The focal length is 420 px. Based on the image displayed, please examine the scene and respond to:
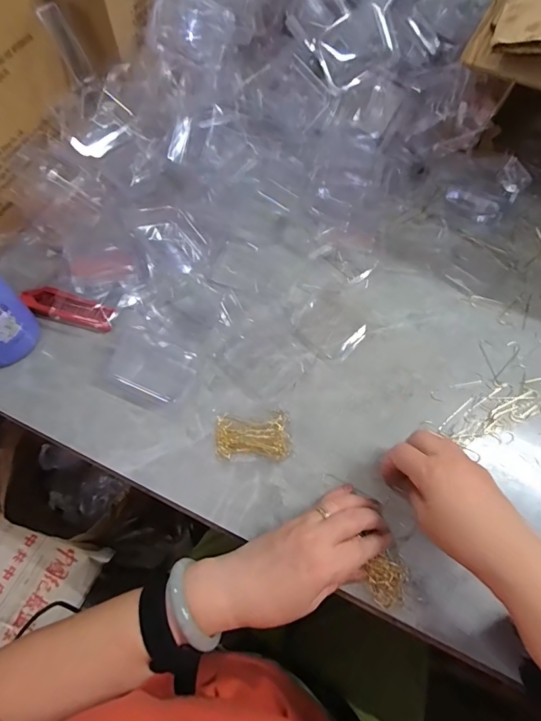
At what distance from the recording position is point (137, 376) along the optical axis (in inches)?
17.37

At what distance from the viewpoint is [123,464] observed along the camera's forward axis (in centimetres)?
40.7

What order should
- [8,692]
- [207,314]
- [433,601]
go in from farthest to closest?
[207,314] > [433,601] > [8,692]

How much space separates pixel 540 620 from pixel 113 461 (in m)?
0.361

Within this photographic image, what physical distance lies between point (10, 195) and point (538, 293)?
0.650m

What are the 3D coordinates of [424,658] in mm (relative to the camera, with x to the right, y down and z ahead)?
(187, 362, 509)

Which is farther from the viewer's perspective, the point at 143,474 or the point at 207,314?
the point at 207,314

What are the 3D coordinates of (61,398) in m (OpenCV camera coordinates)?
(-0.218, 0.040, 0.436)

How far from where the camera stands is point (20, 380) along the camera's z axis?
0.447 m

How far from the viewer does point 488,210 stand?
56.3 centimetres

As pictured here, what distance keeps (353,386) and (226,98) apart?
0.374m

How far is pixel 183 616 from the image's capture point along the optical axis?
30.9cm

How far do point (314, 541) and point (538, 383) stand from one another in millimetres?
305

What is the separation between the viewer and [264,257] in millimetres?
519

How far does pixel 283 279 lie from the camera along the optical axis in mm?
504

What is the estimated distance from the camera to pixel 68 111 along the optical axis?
0.519 m

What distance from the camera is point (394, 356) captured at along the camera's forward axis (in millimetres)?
464

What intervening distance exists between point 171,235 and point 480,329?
0.373 meters

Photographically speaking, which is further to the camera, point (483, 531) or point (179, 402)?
point (179, 402)

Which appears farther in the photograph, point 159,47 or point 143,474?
point 159,47

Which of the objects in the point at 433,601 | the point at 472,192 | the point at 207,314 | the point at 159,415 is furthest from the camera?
the point at 472,192

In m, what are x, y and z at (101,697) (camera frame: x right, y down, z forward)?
(-0.118, 0.235, 0.291)

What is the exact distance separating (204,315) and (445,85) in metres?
0.417
